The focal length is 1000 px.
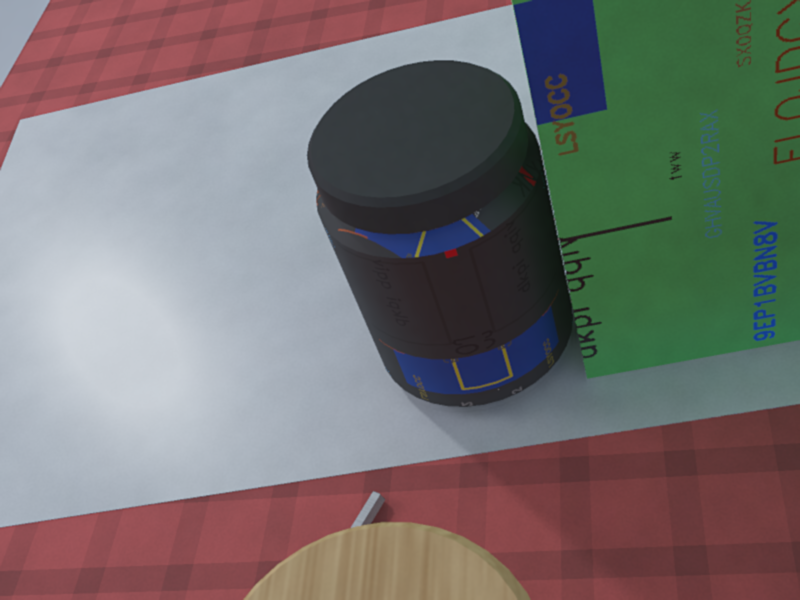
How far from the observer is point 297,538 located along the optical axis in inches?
13.35

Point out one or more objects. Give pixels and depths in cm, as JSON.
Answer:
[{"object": "jar", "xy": [444, 230], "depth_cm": 29.2}]

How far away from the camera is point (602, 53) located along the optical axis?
25.2cm

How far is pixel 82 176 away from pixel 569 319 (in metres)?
0.283

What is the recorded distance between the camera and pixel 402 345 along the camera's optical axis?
33.3 centimetres

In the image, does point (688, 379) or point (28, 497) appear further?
point (28, 497)

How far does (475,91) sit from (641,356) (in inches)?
4.26

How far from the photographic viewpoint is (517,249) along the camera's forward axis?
30.5 centimetres

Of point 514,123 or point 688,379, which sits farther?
point 688,379

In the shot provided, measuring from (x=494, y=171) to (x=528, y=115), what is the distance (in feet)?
0.585

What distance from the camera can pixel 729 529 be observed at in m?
0.302

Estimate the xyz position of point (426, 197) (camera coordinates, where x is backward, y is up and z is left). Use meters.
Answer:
(-0.282, 0.029, -0.007)

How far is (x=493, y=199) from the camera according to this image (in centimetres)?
29.1

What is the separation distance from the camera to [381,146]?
11.81 inches

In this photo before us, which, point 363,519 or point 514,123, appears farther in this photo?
point 363,519

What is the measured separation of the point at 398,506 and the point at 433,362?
0.050 m

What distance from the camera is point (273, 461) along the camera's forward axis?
0.363 meters

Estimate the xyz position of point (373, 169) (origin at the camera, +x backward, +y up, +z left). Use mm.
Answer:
(-294, 38, 8)
